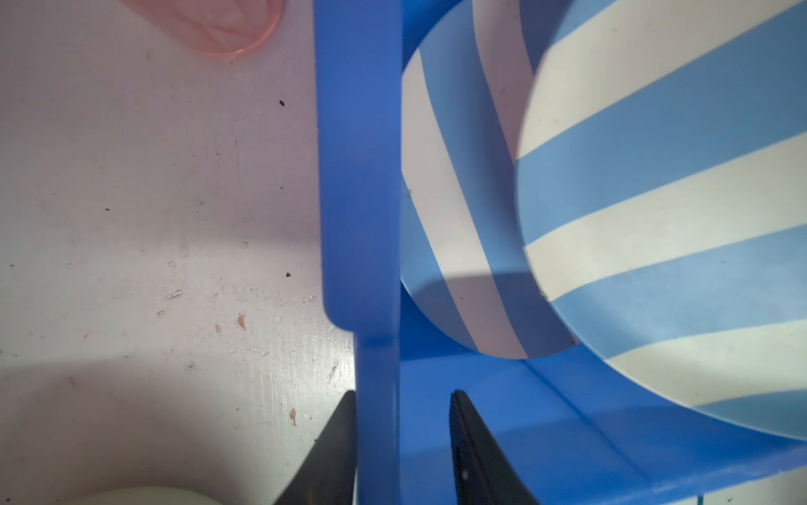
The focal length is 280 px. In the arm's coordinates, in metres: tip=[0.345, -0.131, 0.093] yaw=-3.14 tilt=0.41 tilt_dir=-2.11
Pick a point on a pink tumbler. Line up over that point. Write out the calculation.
Pink tumbler: pixel (222, 28)
Spot straight below the gripper: (402, 411)
Offset right in the picture ≈ -0.071 m
Offset up in the picture ≈ 0.143 m
Picture right, in the arm's axes = (cos(yaw), sin(yaw)) = (cos(-3.14), sin(-3.14)) = (-1.000, -0.002)
Picture up, in the arm's axes = (-sin(yaw), cos(yaw)) = (0.002, -1.000)
Move = offset right × picture right + offset up × picture up = -0.071 × (-1.000, -0.002) + 0.143 × (0.002, -1.000) = (0.071, -0.143) m
Target = tip + move = (0.345, -0.131) + (0.071, -0.143) = (0.416, -0.274) m
Distance to move = √(0.071² + (-0.143)²) = 0.160 m
Already lined up (within 0.02 m)? 0.160 ≥ 0.02, so no
